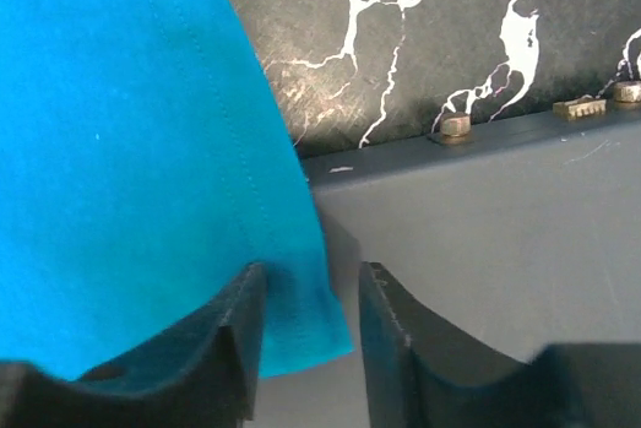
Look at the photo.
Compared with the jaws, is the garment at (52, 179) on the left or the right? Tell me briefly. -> Measured against the claw, the garment lies left.
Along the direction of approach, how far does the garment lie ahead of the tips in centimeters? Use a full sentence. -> For the fingertips to be even with the garment, the arm must advance 2.3 centimetres.
